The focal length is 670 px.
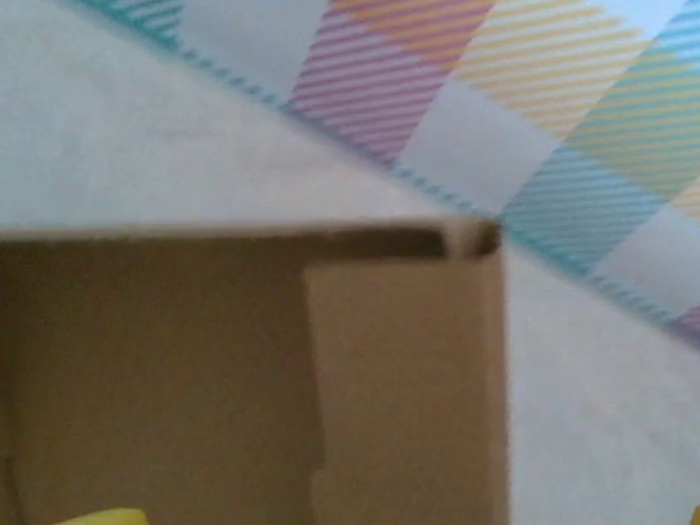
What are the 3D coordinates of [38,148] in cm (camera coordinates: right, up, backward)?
(-17.3, 6.4, -39.0)

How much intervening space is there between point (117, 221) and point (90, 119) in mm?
73

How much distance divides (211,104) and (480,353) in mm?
359

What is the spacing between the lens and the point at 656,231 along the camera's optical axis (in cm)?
46.5

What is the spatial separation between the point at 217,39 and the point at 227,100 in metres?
0.047

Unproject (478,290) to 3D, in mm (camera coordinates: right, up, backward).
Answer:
(26, -6, -132)

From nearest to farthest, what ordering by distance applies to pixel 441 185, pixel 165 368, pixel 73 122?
pixel 165 368 → pixel 73 122 → pixel 441 185

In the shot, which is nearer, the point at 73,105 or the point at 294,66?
the point at 73,105

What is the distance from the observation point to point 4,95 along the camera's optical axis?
0.401 meters

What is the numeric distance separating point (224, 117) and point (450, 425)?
0.349 metres

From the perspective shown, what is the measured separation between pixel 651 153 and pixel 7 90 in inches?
15.50

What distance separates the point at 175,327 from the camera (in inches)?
8.69

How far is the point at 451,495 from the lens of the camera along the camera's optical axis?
147mm

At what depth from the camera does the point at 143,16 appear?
0.478 meters

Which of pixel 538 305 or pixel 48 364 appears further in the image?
pixel 538 305

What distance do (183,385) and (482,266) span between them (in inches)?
5.16

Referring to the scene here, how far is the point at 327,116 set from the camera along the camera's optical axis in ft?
1.600

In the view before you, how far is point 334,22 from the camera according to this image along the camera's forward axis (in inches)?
16.98

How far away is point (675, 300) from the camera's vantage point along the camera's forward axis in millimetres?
507

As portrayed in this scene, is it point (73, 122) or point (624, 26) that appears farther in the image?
point (73, 122)

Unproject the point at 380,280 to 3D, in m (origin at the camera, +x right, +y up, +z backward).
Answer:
(0.007, -0.004, -0.140)

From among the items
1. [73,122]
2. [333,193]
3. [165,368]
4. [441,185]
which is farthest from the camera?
[441,185]

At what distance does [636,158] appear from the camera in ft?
1.403
